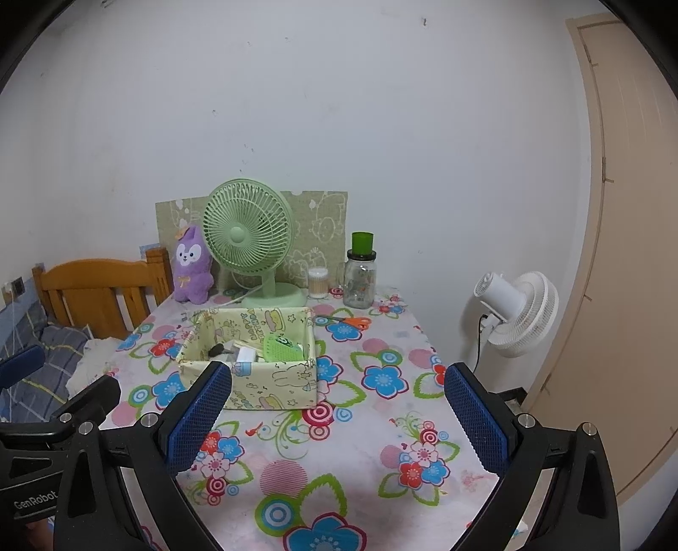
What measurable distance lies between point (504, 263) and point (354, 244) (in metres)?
0.60

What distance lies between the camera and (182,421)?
0.07 metres

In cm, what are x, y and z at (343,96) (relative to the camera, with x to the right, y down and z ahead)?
(1.8, -53.0, 56.7)

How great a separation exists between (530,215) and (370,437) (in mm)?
919

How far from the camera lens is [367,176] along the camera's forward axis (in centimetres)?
67.1

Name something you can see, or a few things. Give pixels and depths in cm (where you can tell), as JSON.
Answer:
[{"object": "white fan", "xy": [517, 312], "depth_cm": 64.8}, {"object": "beige door", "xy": [627, 237]}]

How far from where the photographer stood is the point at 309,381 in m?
0.34

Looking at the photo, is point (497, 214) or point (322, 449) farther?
point (497, 214)

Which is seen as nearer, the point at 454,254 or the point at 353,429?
the point at 353,429

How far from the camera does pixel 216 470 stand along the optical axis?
0.25 metres

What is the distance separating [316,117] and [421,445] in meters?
0.76

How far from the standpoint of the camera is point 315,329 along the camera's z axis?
1.869 ft

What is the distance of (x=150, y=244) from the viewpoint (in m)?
0.69

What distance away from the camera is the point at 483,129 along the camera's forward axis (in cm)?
61.2

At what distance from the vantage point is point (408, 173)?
0.67 m

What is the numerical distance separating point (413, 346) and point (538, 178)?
2.617 feet

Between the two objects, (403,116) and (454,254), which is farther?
(454,254)

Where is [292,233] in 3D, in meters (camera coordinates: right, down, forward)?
(-0.091, -0.116, 0.520)
